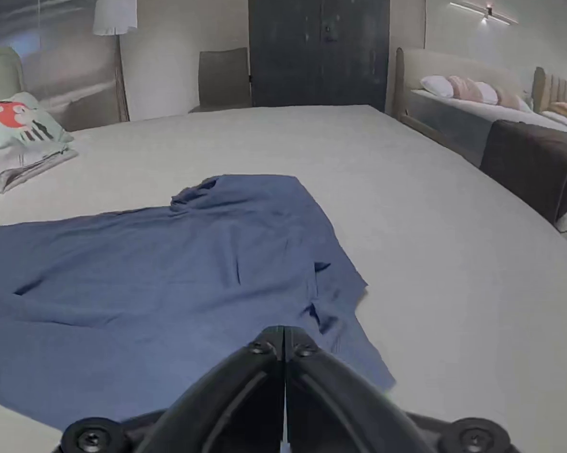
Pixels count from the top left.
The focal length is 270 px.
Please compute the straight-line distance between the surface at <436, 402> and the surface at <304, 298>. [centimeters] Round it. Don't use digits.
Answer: Fifteen centimetres.
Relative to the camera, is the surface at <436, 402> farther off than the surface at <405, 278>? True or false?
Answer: False.
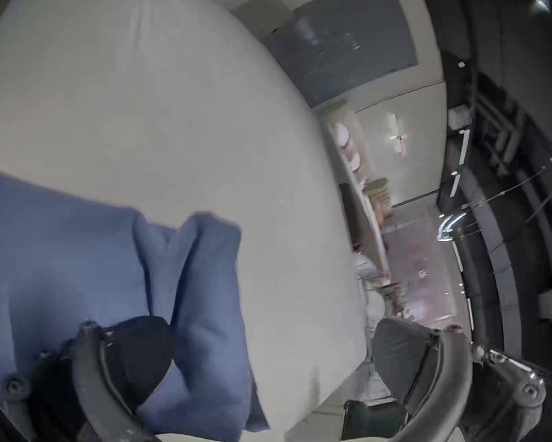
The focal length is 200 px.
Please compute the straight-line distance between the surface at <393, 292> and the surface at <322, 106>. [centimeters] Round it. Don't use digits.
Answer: Six hundred forty-four centimetres.
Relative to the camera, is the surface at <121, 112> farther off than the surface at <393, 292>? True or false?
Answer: False.
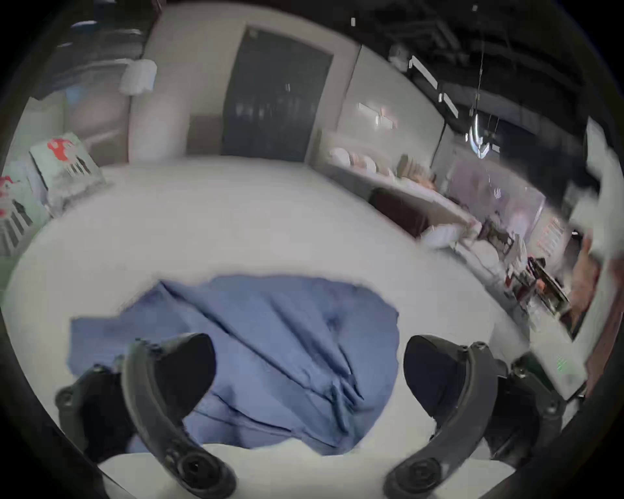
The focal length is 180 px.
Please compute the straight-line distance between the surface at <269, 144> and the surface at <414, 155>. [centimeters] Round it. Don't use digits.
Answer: Three hundred fifty-nine centimetres.
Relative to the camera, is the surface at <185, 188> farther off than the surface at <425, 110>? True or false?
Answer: False.
